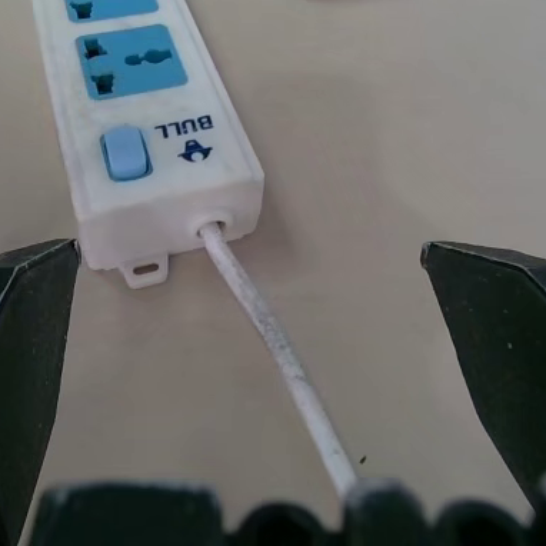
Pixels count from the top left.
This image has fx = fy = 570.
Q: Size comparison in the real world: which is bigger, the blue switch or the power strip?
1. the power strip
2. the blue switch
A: 1
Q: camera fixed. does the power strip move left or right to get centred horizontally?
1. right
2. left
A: 1
